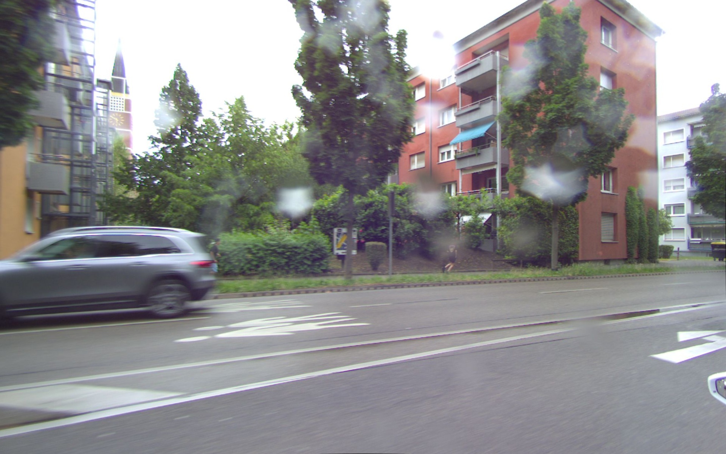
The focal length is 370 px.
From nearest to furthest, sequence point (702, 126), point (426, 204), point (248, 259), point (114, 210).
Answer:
point (248, 259) → point (426, 204) → point (702, 126) → point (114, 210)

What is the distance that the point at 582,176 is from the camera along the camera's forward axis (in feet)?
54.9

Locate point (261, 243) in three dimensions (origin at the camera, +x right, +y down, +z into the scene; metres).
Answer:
(-3.87, 0.49, 13.82)

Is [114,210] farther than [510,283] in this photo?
Yes

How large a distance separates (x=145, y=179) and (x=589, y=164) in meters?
30.9

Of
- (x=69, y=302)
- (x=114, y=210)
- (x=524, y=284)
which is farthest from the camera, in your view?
(x=114, y=210)

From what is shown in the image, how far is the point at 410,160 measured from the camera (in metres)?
31.9

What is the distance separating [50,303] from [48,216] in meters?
15.0

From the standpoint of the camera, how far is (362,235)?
708 inches

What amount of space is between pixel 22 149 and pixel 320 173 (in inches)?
484

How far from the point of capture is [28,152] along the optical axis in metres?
15.7

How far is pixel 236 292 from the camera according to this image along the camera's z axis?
759 centimetres

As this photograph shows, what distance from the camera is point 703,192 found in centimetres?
2286

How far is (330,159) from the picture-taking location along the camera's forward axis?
37.7ft

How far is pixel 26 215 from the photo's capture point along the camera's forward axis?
51.2 ft

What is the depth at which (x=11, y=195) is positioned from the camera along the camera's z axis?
13158mm

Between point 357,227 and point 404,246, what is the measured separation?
95.6 inches

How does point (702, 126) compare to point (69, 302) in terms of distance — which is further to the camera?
point (702, 126)

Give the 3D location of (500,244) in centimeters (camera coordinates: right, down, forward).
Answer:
(732, 79, 2016)

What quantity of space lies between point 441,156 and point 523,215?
471 inches

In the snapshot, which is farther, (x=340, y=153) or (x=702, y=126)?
(x=702, y=126)

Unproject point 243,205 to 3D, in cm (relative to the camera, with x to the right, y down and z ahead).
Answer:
(-776, -147, 2366)

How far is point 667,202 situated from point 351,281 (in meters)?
48.7
